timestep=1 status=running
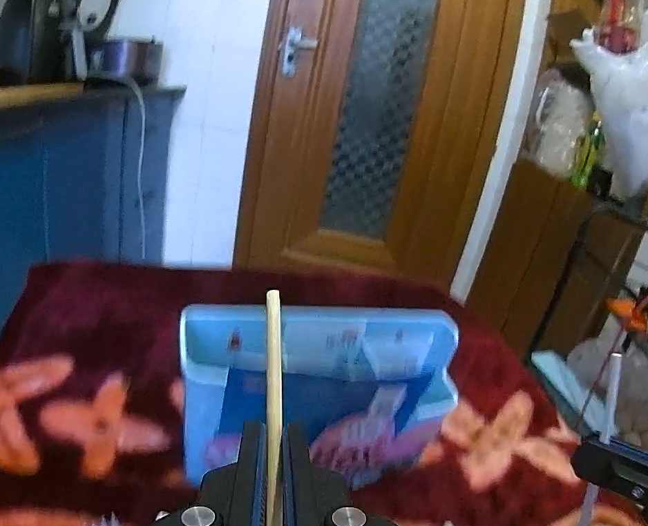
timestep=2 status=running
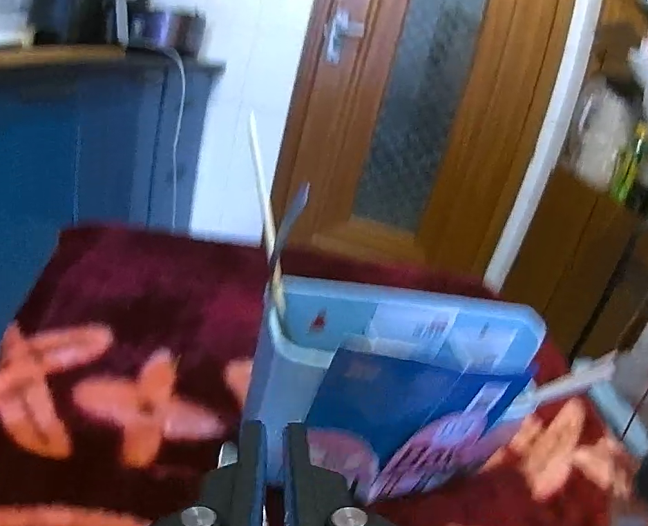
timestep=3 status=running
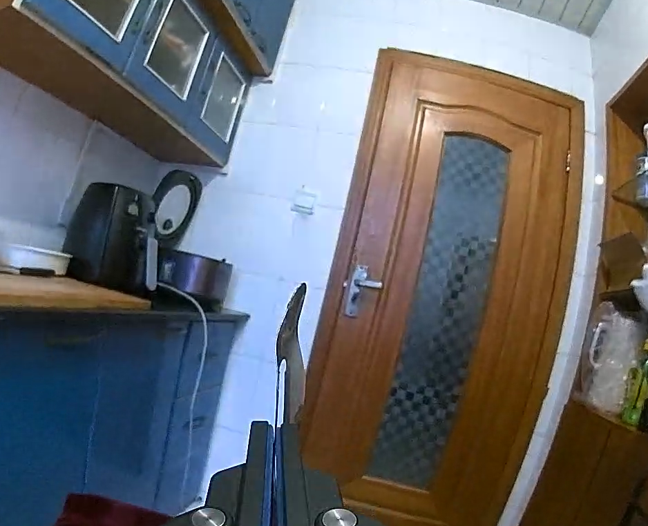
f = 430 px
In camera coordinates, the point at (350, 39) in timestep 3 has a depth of 1625mm.
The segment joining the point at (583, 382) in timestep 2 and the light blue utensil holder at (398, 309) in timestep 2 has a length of 133mm.
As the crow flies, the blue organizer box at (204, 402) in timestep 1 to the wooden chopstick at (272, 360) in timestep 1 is 111mm.
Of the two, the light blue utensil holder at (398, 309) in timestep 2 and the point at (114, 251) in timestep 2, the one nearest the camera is the light blue utensil holder at (398, 309) in timestep 2.
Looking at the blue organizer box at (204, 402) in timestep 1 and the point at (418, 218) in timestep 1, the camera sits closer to the blue organizer box at (204, 402) in timestep 1.
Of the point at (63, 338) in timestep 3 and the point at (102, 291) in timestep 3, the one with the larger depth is the point at (102, 291) in timestep 3.
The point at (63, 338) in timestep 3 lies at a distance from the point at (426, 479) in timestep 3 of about 1280mm.
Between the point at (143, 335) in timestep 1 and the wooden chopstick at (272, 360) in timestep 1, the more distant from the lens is the point at (143, 335) in timestep 1.
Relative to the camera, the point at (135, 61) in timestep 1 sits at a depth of 1156mm.
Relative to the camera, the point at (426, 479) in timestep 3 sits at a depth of 1367mm.
